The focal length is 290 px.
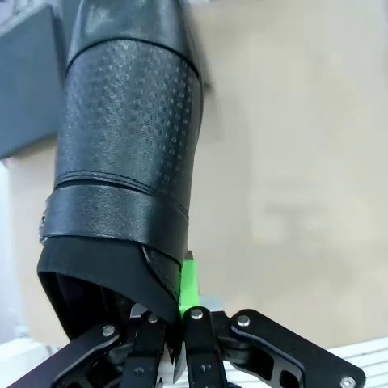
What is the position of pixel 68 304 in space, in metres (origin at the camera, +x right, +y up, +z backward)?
(-0.054, -0.048, -0.114)

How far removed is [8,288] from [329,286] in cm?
201.8

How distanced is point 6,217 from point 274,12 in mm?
1973

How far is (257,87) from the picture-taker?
1.393 feet

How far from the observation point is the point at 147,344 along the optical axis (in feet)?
0.29

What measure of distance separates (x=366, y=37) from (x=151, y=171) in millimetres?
483

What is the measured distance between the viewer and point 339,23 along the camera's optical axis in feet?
1.30

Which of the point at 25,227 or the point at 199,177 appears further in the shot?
the point at 25,227

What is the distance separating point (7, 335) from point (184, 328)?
2257 mm

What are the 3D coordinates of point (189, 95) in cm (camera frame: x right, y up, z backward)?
(-0.2, 4.5, -12.9)

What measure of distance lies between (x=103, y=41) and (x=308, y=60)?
0.39 metres

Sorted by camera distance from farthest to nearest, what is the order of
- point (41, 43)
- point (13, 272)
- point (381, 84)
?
point (13, 272) > point (41, 43) > point (381, 84)

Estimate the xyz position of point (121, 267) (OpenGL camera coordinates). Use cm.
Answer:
(-2.5, -2.6, -9.8)

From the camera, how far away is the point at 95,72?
0.11m

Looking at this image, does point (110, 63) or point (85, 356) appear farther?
point (110, 63)

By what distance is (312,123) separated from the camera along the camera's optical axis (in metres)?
0.40

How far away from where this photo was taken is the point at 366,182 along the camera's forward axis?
37.3cm

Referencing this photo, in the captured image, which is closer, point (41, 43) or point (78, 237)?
point (78, 237)

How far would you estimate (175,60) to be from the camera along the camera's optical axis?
123 millimetres

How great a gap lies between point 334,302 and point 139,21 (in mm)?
412

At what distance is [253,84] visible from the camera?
0.43 m

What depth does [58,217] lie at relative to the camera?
0.329ft

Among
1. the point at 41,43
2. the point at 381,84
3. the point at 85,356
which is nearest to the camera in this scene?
the point at 85,356
